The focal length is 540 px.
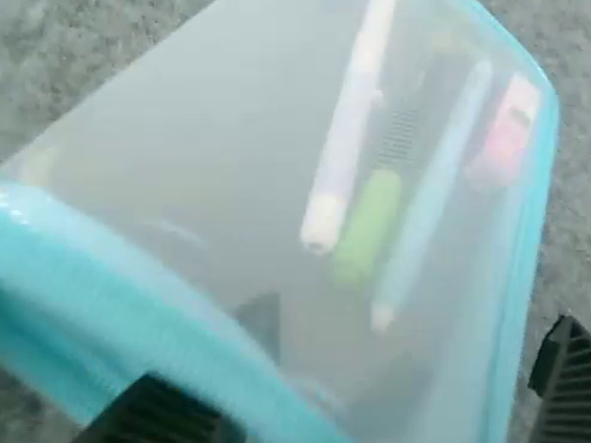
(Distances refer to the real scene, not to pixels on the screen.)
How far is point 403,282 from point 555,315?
0.071 metres

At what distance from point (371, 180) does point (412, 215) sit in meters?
0.022

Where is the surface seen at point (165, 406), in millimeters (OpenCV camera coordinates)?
(-23, 33, 98)

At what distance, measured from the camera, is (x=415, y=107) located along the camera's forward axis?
0.232 meters

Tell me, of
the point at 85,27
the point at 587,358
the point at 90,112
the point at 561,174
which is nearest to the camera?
the point at 587,358

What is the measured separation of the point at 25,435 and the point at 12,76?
0.394ft

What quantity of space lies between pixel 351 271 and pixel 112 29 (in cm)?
12.9

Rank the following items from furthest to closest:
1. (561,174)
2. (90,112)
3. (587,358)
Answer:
(561,174), (90,112), (587,358)

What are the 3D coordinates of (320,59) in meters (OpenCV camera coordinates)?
(0.010, -0.064, 0.214)

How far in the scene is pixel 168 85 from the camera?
0.188 m

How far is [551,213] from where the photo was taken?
23.3 centimetres

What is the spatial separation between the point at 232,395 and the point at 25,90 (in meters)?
0.147

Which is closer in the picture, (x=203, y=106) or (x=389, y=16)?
(x=203, y=106)

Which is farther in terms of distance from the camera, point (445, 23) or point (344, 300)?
point (445, 23)

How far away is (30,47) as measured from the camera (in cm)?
20.1

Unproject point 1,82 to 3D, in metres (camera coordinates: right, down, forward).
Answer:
(-0.102, -0.048, 0.195)

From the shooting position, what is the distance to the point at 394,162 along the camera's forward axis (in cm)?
21.8

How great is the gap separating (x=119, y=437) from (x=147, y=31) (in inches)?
6.64

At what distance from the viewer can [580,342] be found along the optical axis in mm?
113

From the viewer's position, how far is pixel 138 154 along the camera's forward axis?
176mm

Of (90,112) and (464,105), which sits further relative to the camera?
(464,105)

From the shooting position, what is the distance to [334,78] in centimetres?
21.5

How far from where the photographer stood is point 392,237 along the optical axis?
20.5 cm
